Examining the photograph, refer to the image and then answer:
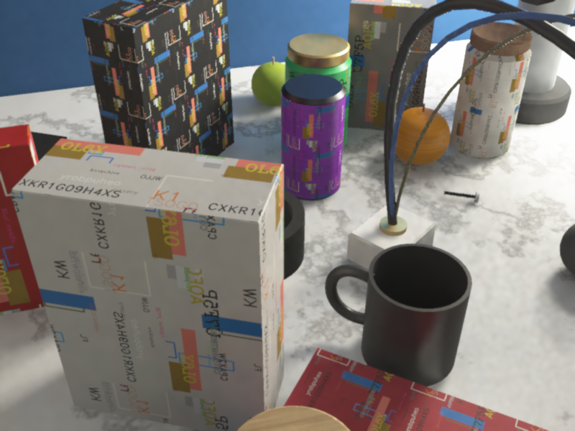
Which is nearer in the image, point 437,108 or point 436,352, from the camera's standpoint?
point 436,352

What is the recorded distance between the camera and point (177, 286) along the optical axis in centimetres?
40.4

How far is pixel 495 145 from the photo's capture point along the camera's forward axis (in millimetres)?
776

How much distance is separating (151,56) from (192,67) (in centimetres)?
7.2

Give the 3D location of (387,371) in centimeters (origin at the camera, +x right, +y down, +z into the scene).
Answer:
(7.8, 12.2, 51.9)

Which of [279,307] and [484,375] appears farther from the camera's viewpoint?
[484,375]

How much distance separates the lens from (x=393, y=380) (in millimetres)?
495

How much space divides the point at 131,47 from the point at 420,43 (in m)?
0.34

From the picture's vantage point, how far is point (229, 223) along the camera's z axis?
14.41 inches

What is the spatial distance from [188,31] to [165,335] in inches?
14.04

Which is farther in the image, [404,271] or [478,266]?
[478,266]

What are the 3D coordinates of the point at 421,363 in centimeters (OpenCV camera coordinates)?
(10.2, 11.3, 50.4)

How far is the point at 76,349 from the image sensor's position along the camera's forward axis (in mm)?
463

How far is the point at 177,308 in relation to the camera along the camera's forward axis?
1.364 ft

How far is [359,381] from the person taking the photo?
0.49 metres

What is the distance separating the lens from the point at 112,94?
65.6cm

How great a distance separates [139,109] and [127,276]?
0.28m
